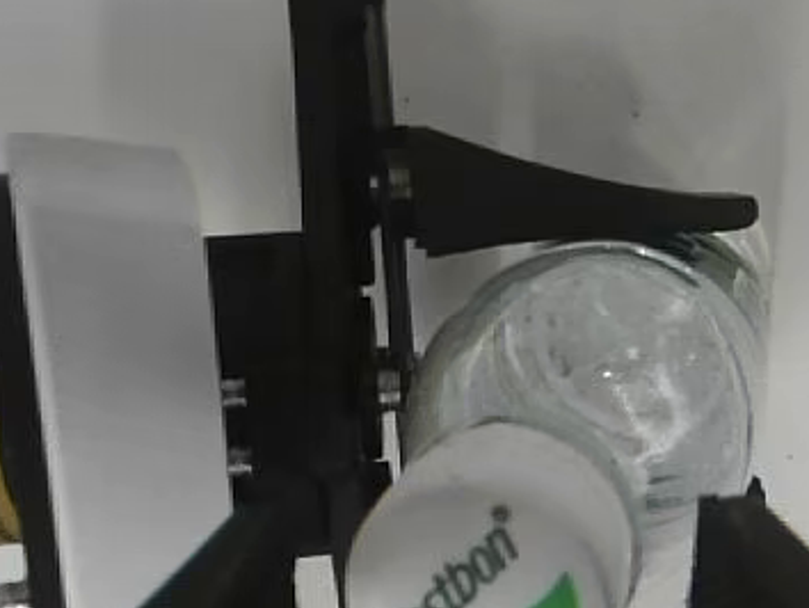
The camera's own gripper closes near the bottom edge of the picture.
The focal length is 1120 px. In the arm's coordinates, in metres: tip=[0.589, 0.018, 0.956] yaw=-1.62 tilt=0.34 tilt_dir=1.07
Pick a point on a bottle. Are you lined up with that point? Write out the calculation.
Bottle: pixel (583, 401)
Where the gripper would land: (496, 583)
Gap right in the image ≈ -0.002 m
Gap up in the image ≈ 0.003 m
Image right, in the arm's axes = (cos(yaw), sin(yaw)) = (cos(-1.62), sin(-1.62)) = (-0.049, -0.999)
Image up, in the arm's axes = (-sin(yaw), cos(yaw)) = (0.999, -0.049)
Move = gap right · image right + gap up · image up = -0.002 · (-0.049, -0.999) + 0.003 · (0.999, -0.049) = (0.003, 0.002) m
Goal = tip + move = (0.589, 0.018) + (0.003, 0.002) = (0.592, 0.020) m
Length of the move = √(0.003² + 0.002²) = 0.004 m
Lined up (within 0.02 m)? 0.004 < 0.02, so yes
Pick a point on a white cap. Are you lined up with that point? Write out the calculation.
White cap: pixel (492, 561)
Where the gripper would land: (496, 583)
Gap right in the image ≈ 0.002 m
Gap up in the image ≈ 0.006 m
Image right, in the arm's axes = (cos(yaw), sin(yaw)) = (cos(-1.62), sin(-1.62)) = (-0.049, -0.999)
Image up, in the arm's axes = (-sin(yaw), cos(yaw)) = (0.999, -0.049)
Move = gap right · image right + gap up · image up = 0.002 · (-0.049, -0.999) + 0.006 · (0.999, -0.049) = (0.006, -0.002) m
Goal = tip + move = (0.589, 0.018) + (0.006, -0.002) = (0.595, 0.016) m
Length of the move = √(0.006² + (-0.002)²) = 0.006 m
Lined up (within 0.02 m)? 0.006 < 0.02, so yes
